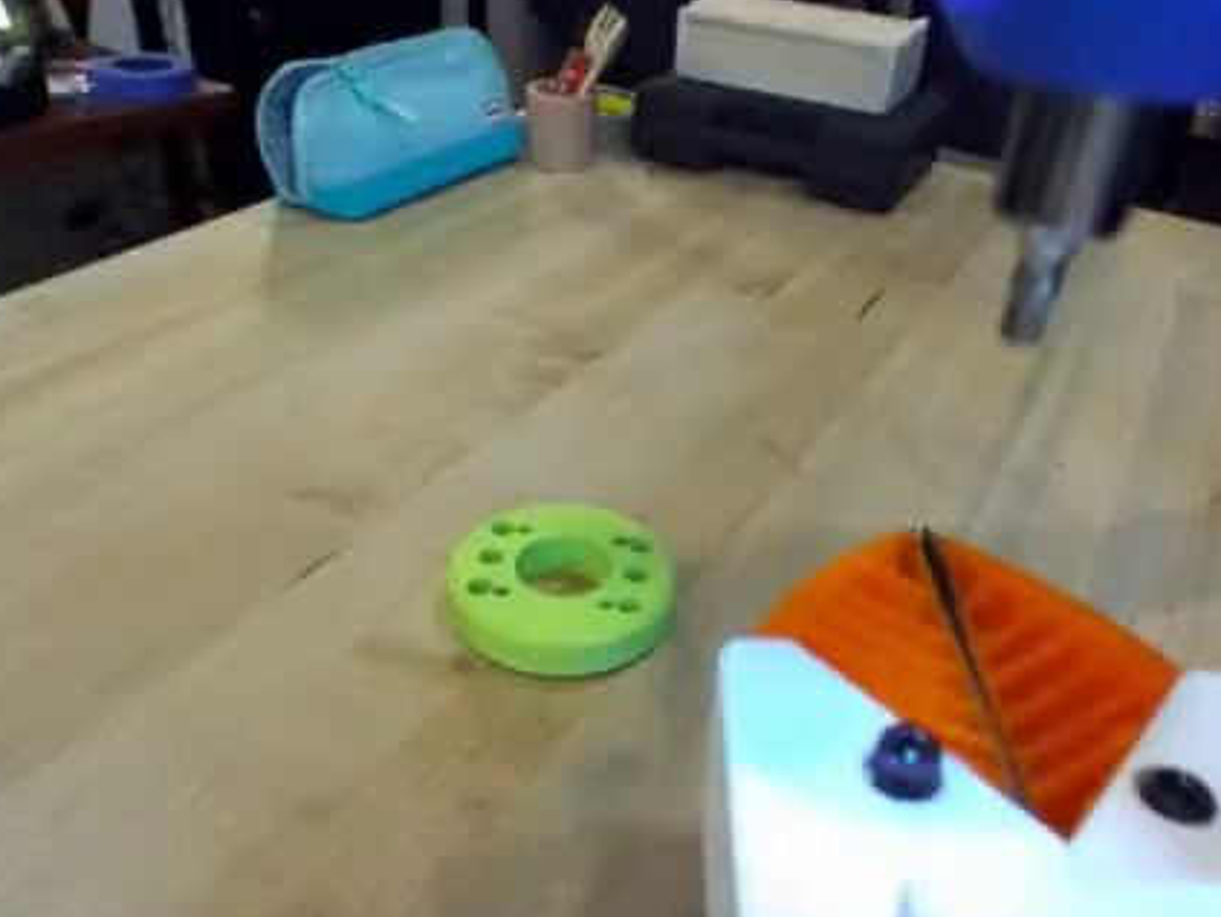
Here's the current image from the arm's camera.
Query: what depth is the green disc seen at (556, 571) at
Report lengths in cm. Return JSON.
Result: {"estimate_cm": 44}
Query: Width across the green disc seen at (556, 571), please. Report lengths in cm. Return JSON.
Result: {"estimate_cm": 9}
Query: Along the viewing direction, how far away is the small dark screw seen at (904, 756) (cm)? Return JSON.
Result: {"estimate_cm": 14}
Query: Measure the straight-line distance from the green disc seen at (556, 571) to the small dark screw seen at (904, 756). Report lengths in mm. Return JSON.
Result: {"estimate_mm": 315}
